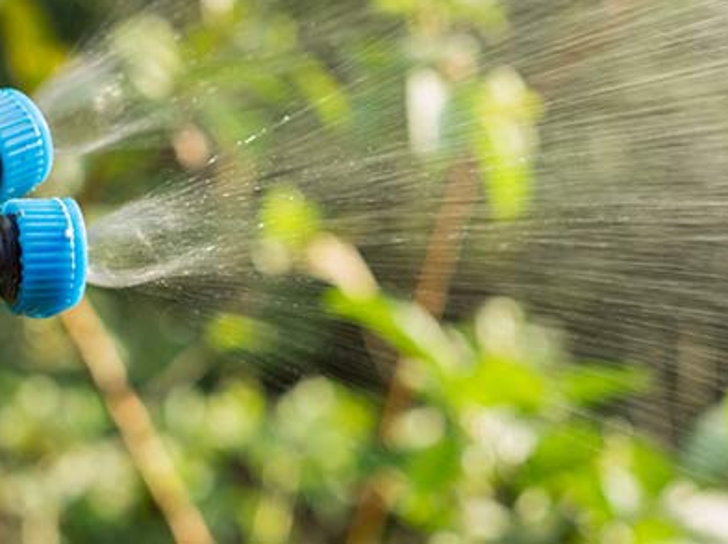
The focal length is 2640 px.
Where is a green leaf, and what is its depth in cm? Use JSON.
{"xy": [506, 141], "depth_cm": 67.8}
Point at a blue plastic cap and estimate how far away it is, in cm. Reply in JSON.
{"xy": [49, 254], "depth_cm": 49.0}
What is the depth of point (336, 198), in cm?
72.3
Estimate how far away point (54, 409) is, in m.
0.890
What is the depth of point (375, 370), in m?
0.859
